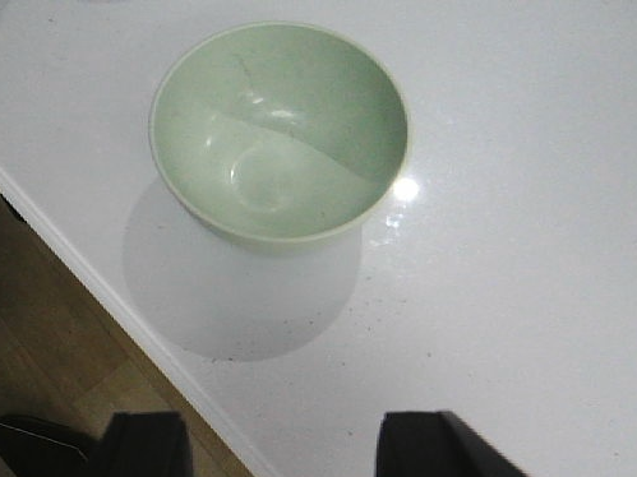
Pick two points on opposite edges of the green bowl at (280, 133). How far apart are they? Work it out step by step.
Physical size ≈ 12.8 cm
Edges: (151, 133), (407, 133)
Size in pixels = 407 - 151 = 256 px
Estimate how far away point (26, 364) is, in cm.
113.0
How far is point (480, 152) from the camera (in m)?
0.391
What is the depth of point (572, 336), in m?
0.350
